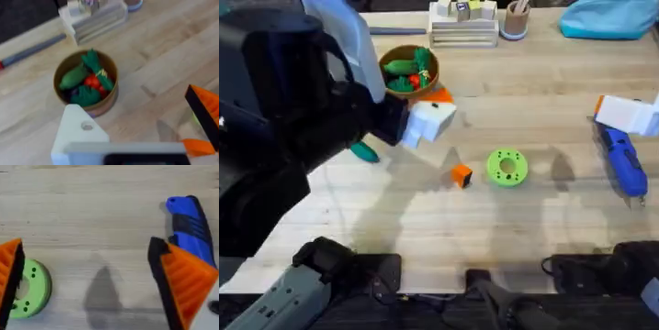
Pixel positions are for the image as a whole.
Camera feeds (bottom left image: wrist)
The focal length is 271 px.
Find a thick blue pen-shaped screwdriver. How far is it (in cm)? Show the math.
Position in the image: (190, 226)
Opposite edges: (171, 235), (208, 229)
Apparent size = √((208 - 171)² + (235 - 229)²) = 37 px
Real size ≈ 4.7 cm
Distance = focal length · real size / apparent size = 271 · 4.7 / 37 = 34.4 cm
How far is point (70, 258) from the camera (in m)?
0.412
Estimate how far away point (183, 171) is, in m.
0.410
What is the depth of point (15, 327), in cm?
40.4
